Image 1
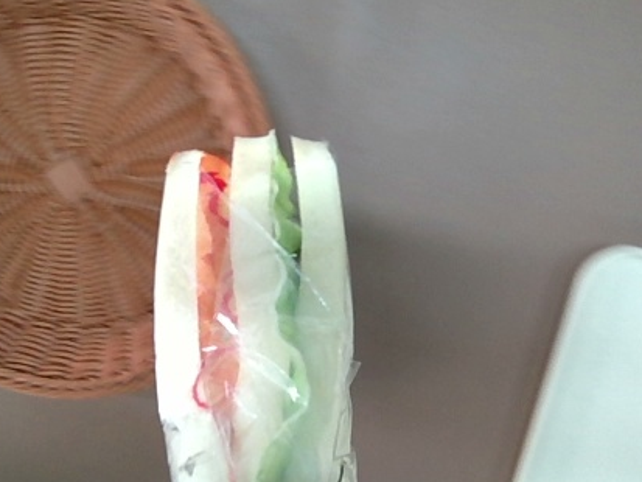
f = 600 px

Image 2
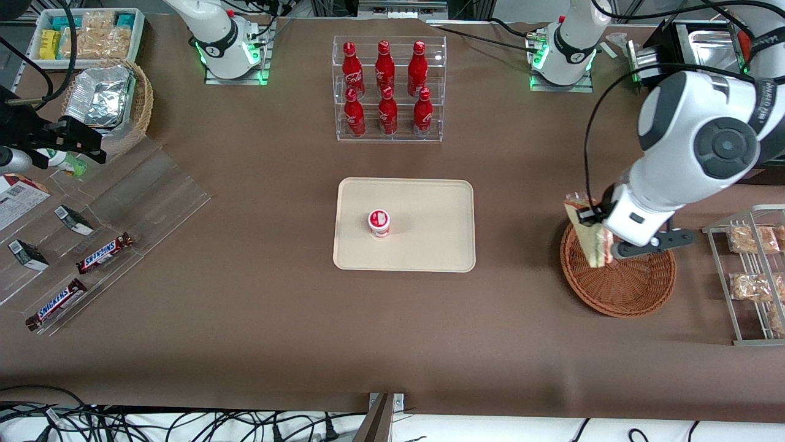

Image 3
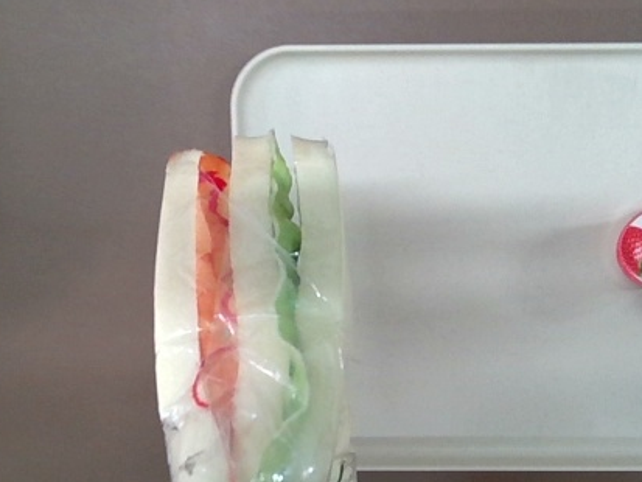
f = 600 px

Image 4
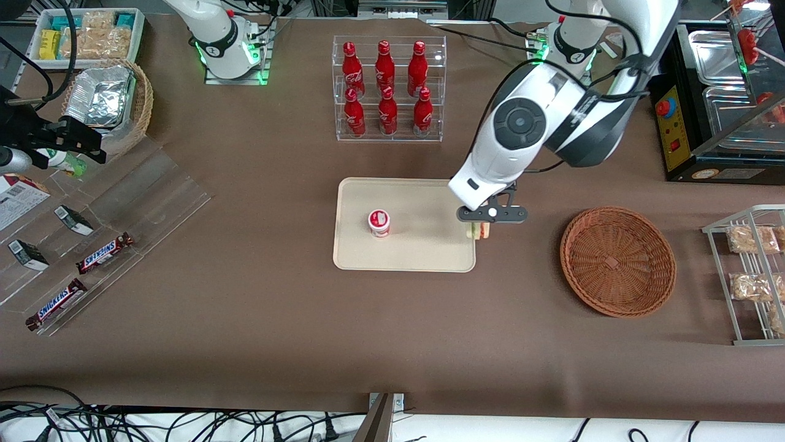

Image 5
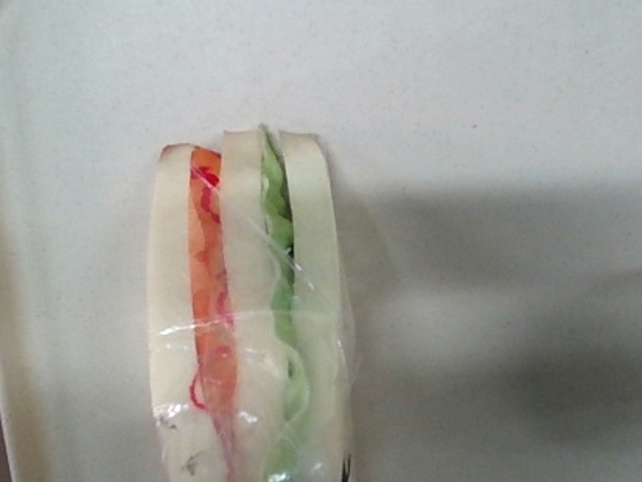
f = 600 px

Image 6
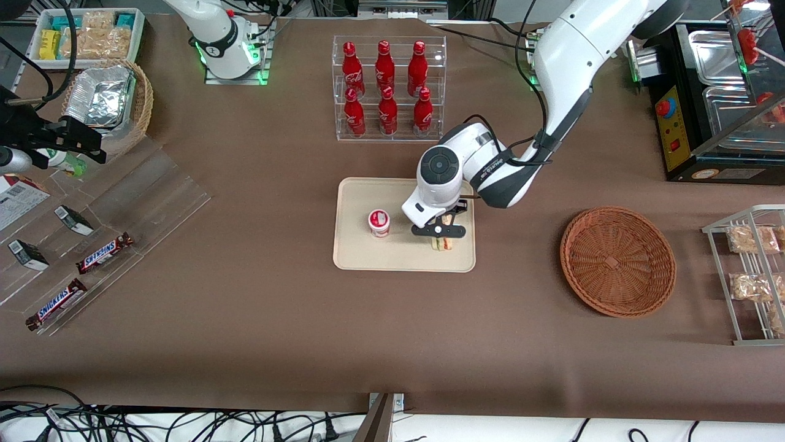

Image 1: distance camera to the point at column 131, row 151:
16 in.
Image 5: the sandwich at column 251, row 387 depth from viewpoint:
5 in.
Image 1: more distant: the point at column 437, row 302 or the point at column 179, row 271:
The point at column 437, row 302.
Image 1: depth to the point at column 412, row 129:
17 in.
